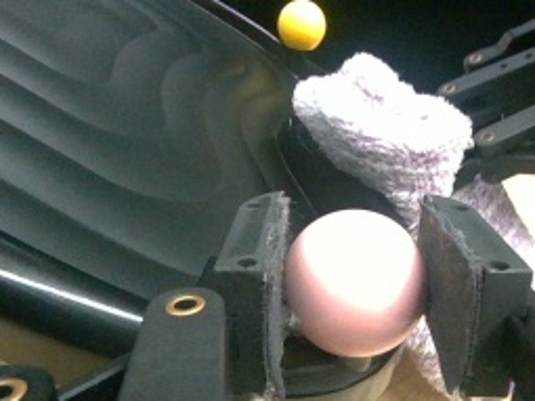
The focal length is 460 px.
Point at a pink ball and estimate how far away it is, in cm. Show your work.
Pixel: (349, 282)
Endpoints: (354, 210), (354, 357)
Size in the image = 357 - 210 = 147 px
Physical size: about 3.1 cm
Distance = focal length * physical size / size in the image = 460 * 3.1 / 147 = 9.7 cm
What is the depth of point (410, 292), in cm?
9.1
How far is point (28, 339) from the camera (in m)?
0.086
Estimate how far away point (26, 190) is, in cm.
10.1
